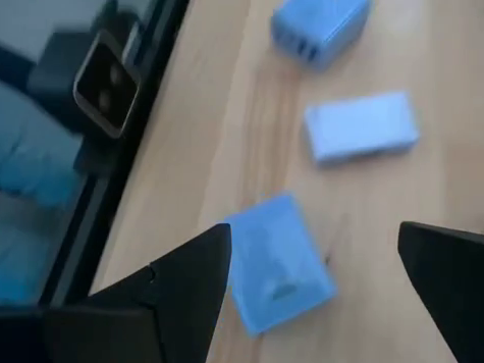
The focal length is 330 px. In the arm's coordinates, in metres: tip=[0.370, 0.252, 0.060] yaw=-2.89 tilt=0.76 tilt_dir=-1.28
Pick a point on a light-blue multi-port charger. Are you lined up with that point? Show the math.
Light-blue multi-port charger: at (319, 26)
Spot straight below the gripper: (313, 262)
Offset right in the image ≈ 0.007 m
Offset up in the image ≈ 0.148 m
Image right, in the arm's axes = (cos(yaw), sin(yaw)) = (cos(-2.89), sin(-2.89)) = (-0.969, -0.249)
Image up, in the arm's axes = (-sin(yaw), cos(yaw)) = (0.249, -0.969)
Move = offset right * image right + offset up * image up = 0.007 * (-0.969, -0.249) + 0.148 * (0.249, -0.969) = (0.030, -0.145) m
Goal = tip + move = (0.370, 0.252) + (0.030, -0.145) = (0.400, 0.107) m
Distance to move = sqrt(0.030^2 + (-0.145)^2) = 0.148 m
Lined up (within 0.02 m)? 0.148 >= 0.02, so no
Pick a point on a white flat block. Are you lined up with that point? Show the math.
White flat block: at (361, 126)
Spot straight below the gripper: (313, 262)
Offset right in the image ≈ 0.030 m
Offset up in the image ≈ 0.080 m
Image right, in the arm's axes = (cos(yaw), sin(yaw)) = (cos(-2.89), sin(-2.89)) = (-0.969, -0.249)
Image up, in the arm's axes = (-sin(yaw), cos(yaw)) = (0.249, -0.969)
Move = offset right * image right + offset up * image up = 0.030 * (-0.969, -0.249) + 0.080 * (0.249, -0.969) = (-0.009, -0.085) m
Goal = tip + move = (0.370, 0.252) + (-0.009, -0.085) = (0.361, 0.167) m
Distance to move = sqrt((-0.009)^2 + (-0.085)^2) = 0.085 m
Lined up (within 0.02 m)? 0.085 >= 0.02, so no
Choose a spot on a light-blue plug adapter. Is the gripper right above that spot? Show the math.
Light-blue plug adapter: at (274, 264)
Spot straight below the gripper: (313, 262)
Offset right in the image ≈ -0.018 m
Offset up in the image ≈ -0.002 m
Image right, in the arm's axes = (cos(yaw), sin(yaw)) = (cos(-2.89), sin(-2.89)) = (-0.969, -0.249)
Image up, in the arm's axes = (-sin(yaw), cos(yaw)) = (0.249, -0.969)
Move = offset right * image right + offset up * image up = -0.018 * (-0.969, -0.249) + (-0.002) * (0.249, -0.969) = (0.017, 0.006) m
Goal = tip + move = (0.370, 0.252) + (0.017, 0.006) = (0.387, 0.258) m
Distance to move = sqrt(0.017^2 + 0.006^2) = 0.018 m
Lined up (within 0.02 m)? 0.018 < 0.02, so yes
